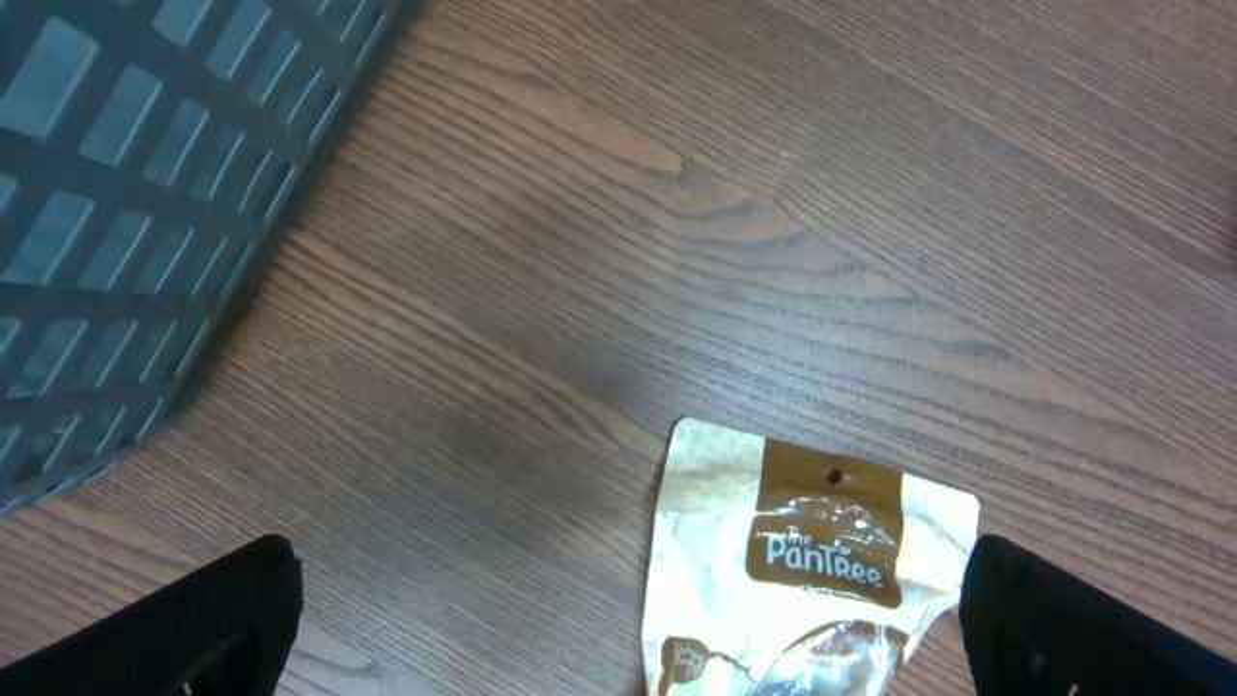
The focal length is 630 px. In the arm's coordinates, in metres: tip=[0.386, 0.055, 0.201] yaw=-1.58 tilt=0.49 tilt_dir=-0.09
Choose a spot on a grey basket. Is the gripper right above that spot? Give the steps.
Grey basket: at (178, 99)
Going straight down, the gripper lands at: (600, 433)
Gap right in the picture ≈ -0.119 m
Gap up in the picture ≈ 0.104 m
Picture right, in the arm's axes = (cos(yaw), sin(yaw)) = (cos(-1.58), sin(-1.58)) = (-0.009, -1.000)
Picture up, in the arm's axes = (-sin(yaw), cos(yaw)) = (1.000, -0.009)
Move = gap right × picture right + gap up × picture up = -0.119 × (-0.009, -1.000) + 0.104 × (1.000, -0.009) = (0.105, 0.118) m
Target = tip + move = (0.386, 0.055) + (0.105, 0.118) = (0.491, 0.173) m
Length of the move = √(0.105² + 0.118²) = 0.158 m
Lined up (within 0.02 m)? 0.158 ≥ 0.02, so no
